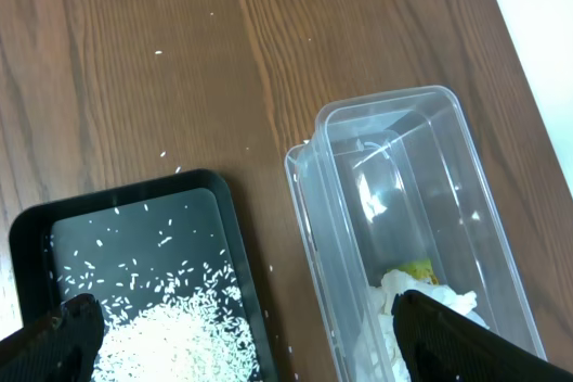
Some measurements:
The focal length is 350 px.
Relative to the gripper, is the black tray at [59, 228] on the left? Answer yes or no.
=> yes
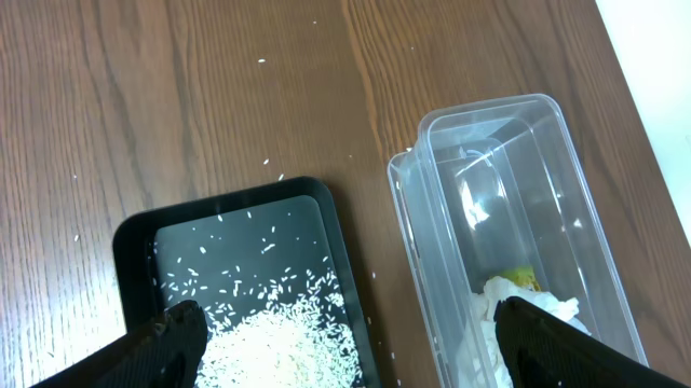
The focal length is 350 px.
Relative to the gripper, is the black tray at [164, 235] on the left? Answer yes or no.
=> yes
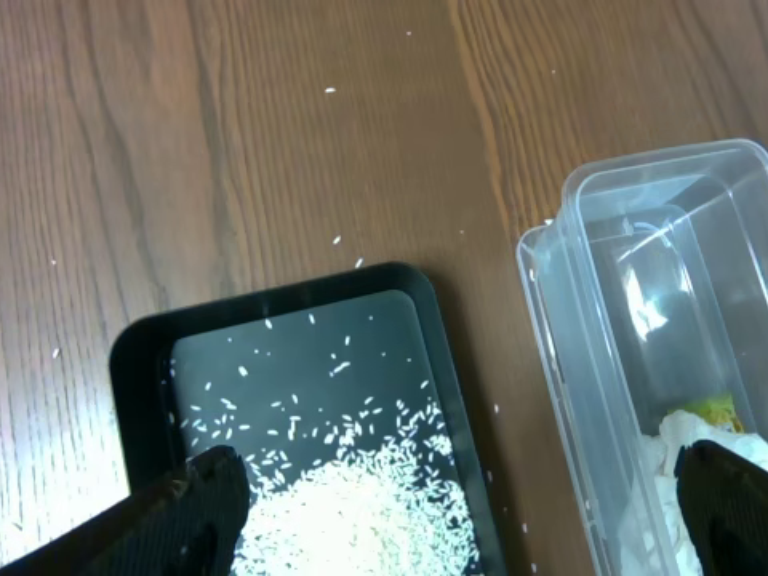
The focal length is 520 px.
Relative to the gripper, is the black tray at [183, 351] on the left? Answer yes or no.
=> yes
